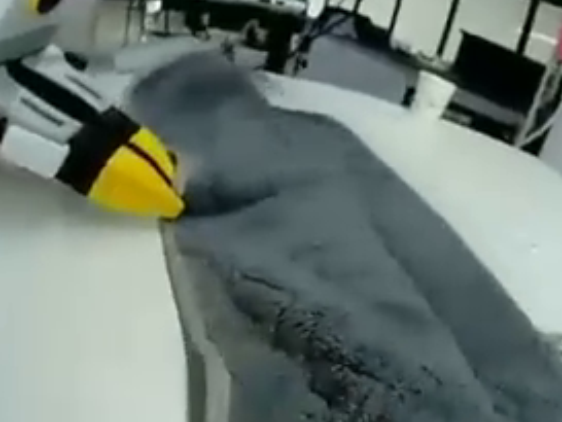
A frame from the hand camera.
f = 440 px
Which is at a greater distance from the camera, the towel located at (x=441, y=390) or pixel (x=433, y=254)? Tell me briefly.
Pixel (x=433, y=254) is more distant.
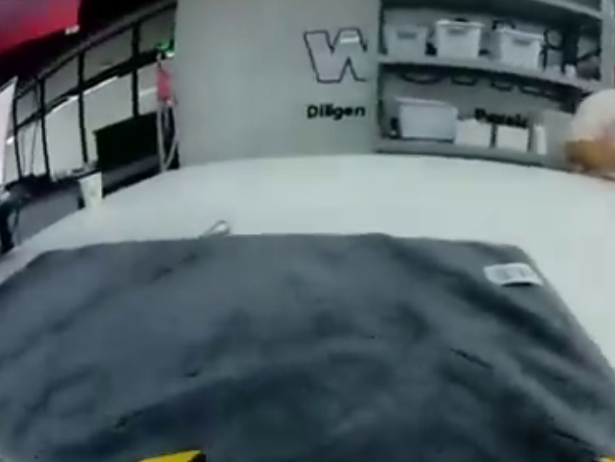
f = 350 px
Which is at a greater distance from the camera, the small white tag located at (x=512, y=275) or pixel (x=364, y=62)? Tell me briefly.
Pixel (x=364, y=62) is more distant.
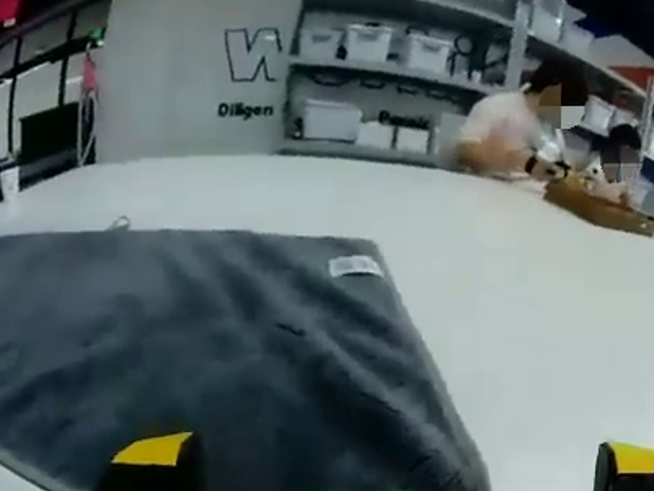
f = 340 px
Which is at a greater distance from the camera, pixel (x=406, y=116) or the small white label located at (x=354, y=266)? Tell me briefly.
Pixel (x=406, y=116) is more distant.
